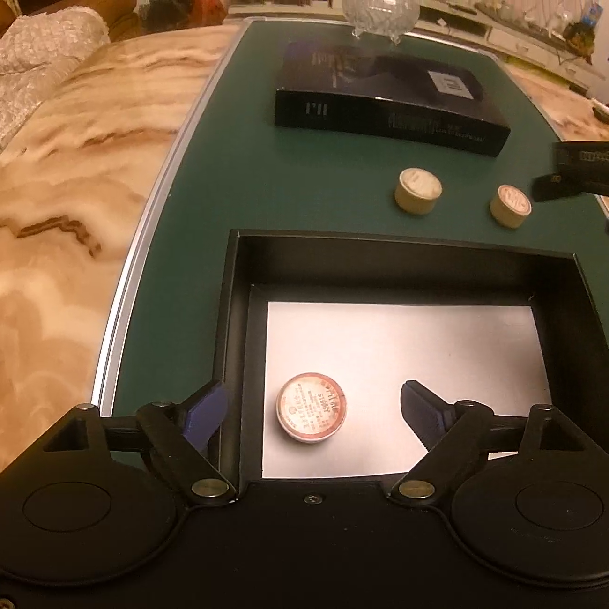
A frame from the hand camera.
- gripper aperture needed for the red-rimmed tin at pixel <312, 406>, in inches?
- 1.6 inches
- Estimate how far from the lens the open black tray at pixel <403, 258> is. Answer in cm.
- 22.8 centimeters
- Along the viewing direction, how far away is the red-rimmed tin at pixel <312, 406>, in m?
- 0.192 meters
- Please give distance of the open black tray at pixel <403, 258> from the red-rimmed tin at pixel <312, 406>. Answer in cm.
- 11.3 centimeters
